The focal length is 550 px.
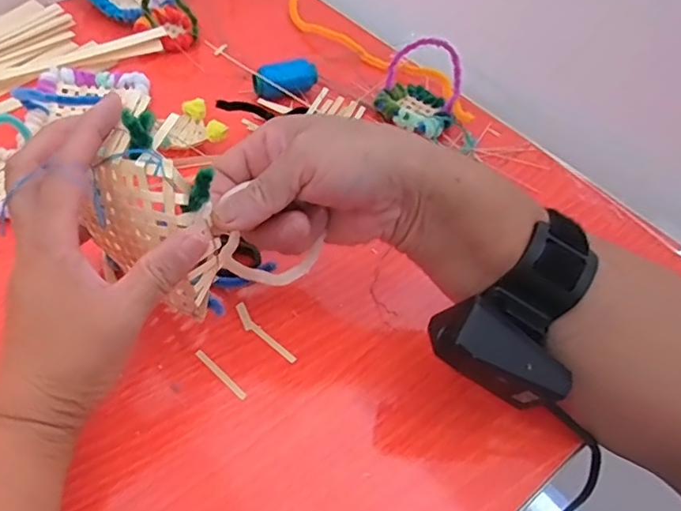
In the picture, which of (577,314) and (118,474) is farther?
(577,314)

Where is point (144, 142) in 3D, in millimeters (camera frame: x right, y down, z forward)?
(-93, -53, 253)

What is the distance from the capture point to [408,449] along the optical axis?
31.2cm

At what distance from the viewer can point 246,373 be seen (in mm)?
321

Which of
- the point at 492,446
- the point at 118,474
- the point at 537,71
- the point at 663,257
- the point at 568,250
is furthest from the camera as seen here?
the point at 537,71

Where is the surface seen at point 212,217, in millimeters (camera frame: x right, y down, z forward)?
(-65, -19, 271)

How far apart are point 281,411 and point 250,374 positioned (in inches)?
1.16

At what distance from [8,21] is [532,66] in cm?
48.7

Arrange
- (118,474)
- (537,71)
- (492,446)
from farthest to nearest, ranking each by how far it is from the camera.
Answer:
(537,71) → (492,446) → (118,474)

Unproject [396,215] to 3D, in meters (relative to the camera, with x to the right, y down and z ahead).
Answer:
(0.027, -0.020, 0.291)

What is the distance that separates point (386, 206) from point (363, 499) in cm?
15.3

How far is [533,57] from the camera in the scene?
1.707ft

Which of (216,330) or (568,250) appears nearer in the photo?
(568,250)

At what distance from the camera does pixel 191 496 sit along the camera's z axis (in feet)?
0.882

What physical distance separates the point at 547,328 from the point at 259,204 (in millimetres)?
161

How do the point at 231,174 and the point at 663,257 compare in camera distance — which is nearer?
the point at 231,174

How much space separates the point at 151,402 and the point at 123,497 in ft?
0.176

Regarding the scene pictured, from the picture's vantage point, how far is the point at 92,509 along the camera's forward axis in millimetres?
253

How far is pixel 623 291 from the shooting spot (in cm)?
30.3

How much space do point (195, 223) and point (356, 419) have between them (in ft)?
0.476

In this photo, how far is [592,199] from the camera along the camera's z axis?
479 millimetres

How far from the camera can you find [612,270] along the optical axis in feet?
0.999

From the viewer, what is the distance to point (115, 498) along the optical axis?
258mm
